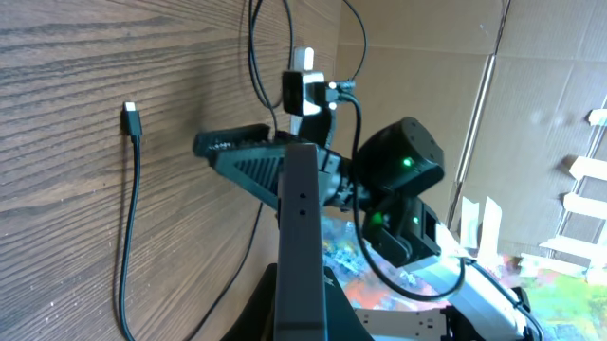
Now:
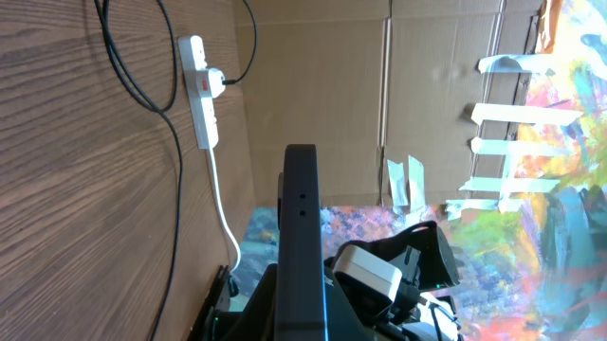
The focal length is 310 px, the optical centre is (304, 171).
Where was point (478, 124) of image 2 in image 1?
[577, 179]
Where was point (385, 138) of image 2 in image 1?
[465, 174]
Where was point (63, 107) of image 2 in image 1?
[213, 90]
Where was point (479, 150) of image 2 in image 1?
[573, 207]
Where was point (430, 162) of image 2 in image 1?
[510, 208]
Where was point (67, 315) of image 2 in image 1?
[179, 256]
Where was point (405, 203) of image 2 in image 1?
[474, 245]
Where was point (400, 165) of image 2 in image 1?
[476, 205]
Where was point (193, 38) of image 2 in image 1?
[307, 49]
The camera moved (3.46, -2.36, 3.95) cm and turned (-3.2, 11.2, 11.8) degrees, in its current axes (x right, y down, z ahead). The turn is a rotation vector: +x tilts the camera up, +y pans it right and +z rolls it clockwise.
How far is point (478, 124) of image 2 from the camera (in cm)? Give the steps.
Match in image 1: (577, 179)
Lens distortion: small
With the camera's turn undone = (577, 179) rotated by (3.2, -11.2, -11.8) degrees = (480, 119)
Shift in y = 119 − 124 = -5 px, too small to triangulate
Depth by eye ≈ 96.1 cm
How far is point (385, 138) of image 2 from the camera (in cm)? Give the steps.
Match in image 1: (465, 174)
Lens distortion: small
With the camera's turn undone = (465, 174) rotated by (3.2, -11.2, -11.8) degrees = (391, 132)
Shift in x = 391 − 385 = 6 px, too small to triangulate
Depth by eye ≈ 99.5 cm
